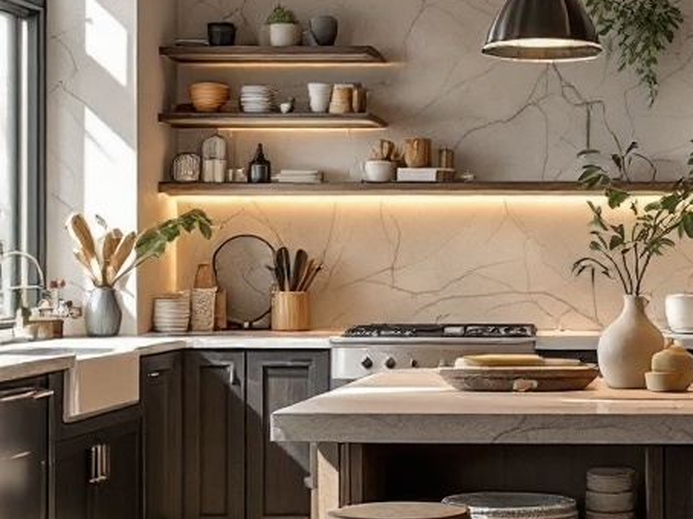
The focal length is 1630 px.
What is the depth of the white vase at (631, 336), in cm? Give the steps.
Edges: (645, 299), (606, 384)
True size: about 25.8 cm
Size in pixels = sqrt((645 - 606)^2 + (384 - 299)^2) = 94 px
Depth = focal length * true size / size in pixels = 1630 * 25.8 / 94 = 447.4 cm
